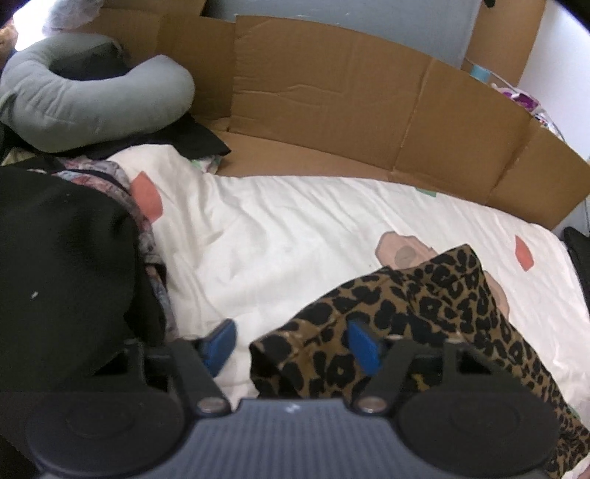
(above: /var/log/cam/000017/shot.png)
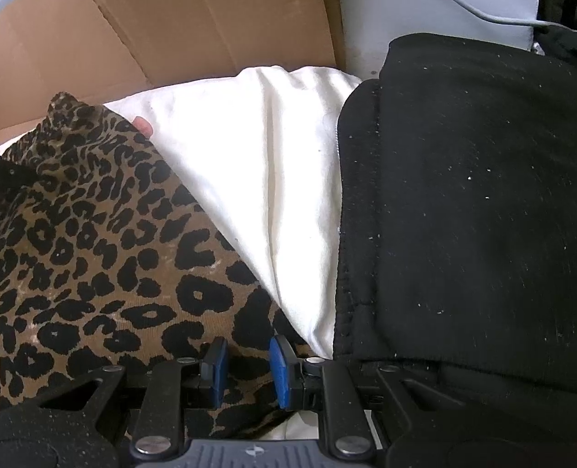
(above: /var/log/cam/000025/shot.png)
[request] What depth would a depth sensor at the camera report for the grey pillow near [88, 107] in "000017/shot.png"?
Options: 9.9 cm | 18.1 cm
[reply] 18.1 cm
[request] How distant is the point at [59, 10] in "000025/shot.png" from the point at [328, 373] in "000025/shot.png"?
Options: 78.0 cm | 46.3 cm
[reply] 46.3 cm
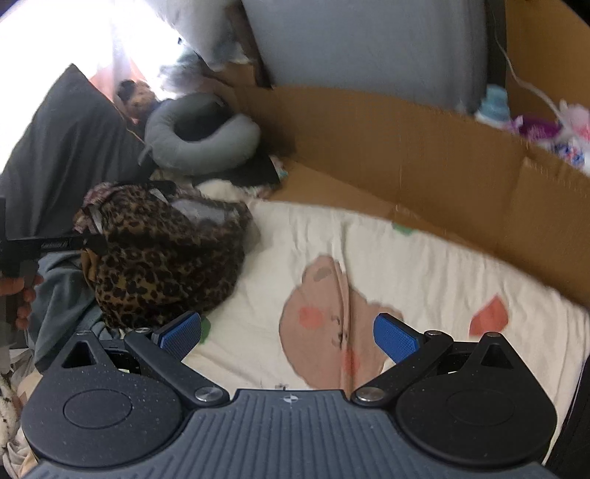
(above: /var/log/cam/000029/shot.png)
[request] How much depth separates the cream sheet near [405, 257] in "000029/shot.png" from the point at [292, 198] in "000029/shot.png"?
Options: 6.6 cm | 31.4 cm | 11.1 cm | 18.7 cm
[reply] 18.7 cm
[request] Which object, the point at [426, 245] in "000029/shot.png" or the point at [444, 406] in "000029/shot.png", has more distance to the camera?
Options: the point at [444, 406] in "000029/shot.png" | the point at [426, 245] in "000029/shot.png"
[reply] the point at [426, 245] in "000029/shot.png"
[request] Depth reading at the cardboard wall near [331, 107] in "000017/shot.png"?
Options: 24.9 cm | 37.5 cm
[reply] 37.5 cm
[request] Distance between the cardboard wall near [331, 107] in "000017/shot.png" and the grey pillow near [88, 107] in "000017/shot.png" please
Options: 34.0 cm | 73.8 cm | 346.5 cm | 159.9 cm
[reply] 34.0 cm
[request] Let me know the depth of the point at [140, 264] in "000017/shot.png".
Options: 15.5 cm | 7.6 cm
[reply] 15.5 cm
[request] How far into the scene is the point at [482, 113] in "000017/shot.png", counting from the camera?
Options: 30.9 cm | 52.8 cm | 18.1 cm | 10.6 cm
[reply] 30.9 cm
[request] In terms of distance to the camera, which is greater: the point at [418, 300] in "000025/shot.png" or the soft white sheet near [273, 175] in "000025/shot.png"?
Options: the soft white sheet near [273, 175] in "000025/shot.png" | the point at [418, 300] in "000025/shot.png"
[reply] the soft white sheet near [273, 175] in "000025/shot.png"
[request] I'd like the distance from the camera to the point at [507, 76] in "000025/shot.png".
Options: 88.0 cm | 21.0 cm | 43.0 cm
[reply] 21.0 cm
